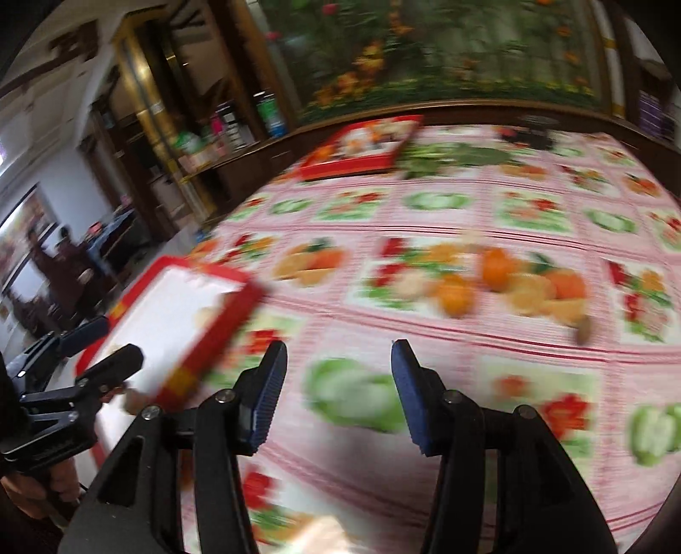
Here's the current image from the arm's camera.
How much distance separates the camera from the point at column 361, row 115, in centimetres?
About 108.6 centimetres.
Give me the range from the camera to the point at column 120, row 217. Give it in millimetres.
The depth is 2670 millimetres.
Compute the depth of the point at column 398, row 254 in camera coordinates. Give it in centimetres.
24.4 centimetres.
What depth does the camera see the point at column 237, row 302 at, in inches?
Close to 8.9 inches.
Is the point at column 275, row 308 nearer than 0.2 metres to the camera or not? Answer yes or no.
No.
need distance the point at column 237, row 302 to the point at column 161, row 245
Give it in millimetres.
3724 millimetres or so.
